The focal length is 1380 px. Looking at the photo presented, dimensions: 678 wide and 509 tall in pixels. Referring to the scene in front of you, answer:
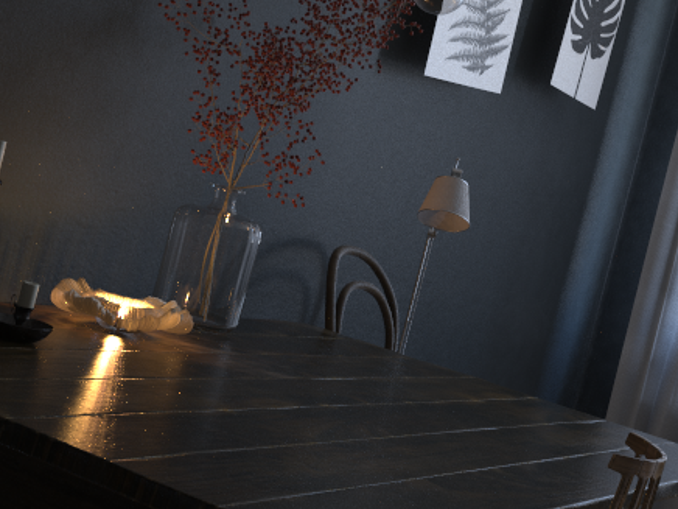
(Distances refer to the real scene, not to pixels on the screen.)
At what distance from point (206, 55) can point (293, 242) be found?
2.64 ft

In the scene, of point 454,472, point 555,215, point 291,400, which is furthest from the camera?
point 555,215

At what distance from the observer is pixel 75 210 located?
2820 mm

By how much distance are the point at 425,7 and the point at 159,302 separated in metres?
0.74

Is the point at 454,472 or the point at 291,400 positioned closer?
the point at 454,472

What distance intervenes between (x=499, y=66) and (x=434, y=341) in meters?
0.88

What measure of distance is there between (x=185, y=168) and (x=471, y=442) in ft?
3.56

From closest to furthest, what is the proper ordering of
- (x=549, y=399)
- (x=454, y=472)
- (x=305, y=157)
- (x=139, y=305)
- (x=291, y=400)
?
(x=454, y=472) < (x=291, y=400) < (x=139, y=305) < (x=305, y=157) < (x=549, y=399)

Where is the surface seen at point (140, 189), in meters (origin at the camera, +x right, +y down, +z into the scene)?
(-0.41, -0.14, 2.96)

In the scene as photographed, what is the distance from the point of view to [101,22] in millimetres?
2742

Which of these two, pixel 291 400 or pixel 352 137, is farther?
pixel 352 137

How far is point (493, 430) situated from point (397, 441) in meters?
0.38

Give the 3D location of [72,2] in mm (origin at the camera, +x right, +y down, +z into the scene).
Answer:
(-504, -480, 2665)

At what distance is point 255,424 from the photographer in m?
2.00

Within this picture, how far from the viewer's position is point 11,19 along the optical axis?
8.38 ft

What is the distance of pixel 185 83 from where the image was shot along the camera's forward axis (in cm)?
299

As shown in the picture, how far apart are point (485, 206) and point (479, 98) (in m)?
0.39

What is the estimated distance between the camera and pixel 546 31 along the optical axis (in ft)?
14.4

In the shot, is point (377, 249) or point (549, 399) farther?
point (549, 399)

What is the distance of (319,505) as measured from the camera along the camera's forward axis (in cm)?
163

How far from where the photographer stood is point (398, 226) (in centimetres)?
391

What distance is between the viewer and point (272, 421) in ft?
6.74

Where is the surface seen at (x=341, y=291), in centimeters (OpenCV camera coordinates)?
(1, 9, 344)
